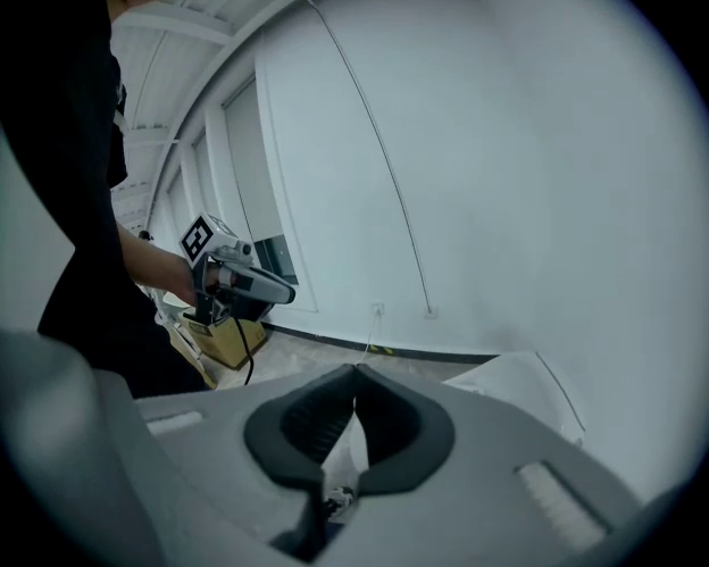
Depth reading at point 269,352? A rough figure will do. 5 feet.
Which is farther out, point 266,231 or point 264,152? Point 266,231.
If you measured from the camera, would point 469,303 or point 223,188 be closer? Point 469,303.
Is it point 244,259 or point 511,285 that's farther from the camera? Point 511,285.
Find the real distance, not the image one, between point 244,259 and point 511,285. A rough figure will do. 4 feet.
